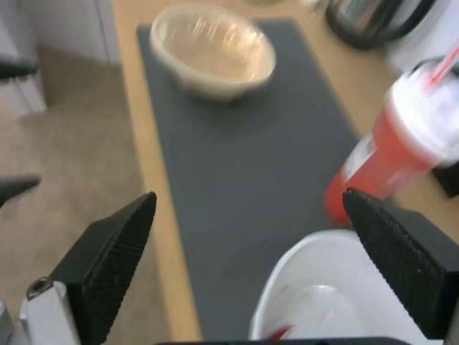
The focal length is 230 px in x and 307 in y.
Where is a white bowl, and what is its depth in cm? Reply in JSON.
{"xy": [220, 56], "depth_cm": 44.4}
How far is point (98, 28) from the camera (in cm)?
127.1
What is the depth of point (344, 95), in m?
0.529
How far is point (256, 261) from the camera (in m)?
0.333
